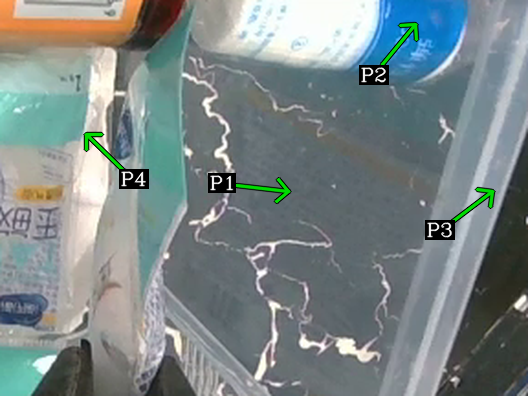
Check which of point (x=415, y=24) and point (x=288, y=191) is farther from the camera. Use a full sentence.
For point (x=415, y=24) versus point (x=288, y=191), the deeper object is point (x=288, y=191).

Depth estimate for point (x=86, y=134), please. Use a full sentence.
Seen from the camera, point (x=86, y=134) lies at a depth of 17.2 cm.

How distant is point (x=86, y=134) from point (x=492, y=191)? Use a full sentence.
The distance separating point (x=492, y=191) and point (x=86, y=134) is roughly 9.7 cm.

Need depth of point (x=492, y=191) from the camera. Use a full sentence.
The depth of point (x=492, y=191) is 11.3 cm.

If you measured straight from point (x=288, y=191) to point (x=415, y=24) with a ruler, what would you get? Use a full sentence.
The estimated distance from point (x=415, y=24) to point (x=288, y=191) is 7.3 cm.

